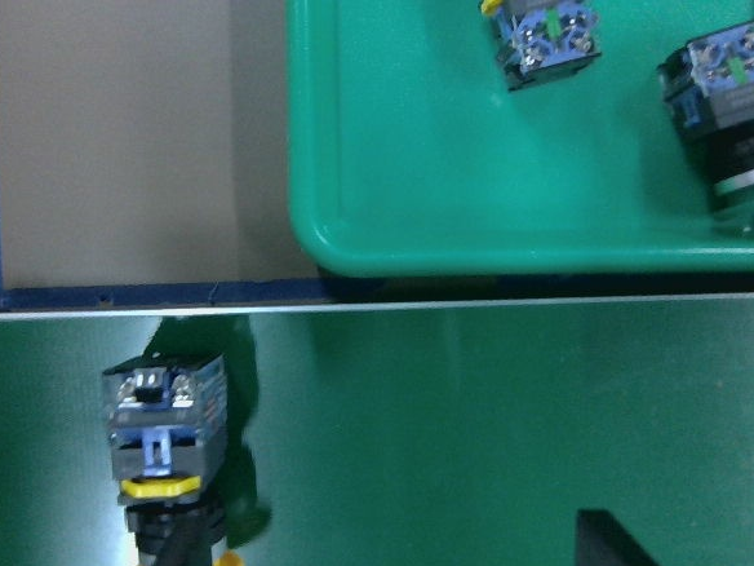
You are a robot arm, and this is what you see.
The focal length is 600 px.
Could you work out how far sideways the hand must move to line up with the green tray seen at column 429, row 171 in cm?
right 2.6 cm
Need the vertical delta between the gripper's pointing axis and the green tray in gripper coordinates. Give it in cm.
up 10.8 cm
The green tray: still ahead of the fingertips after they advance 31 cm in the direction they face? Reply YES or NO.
NO
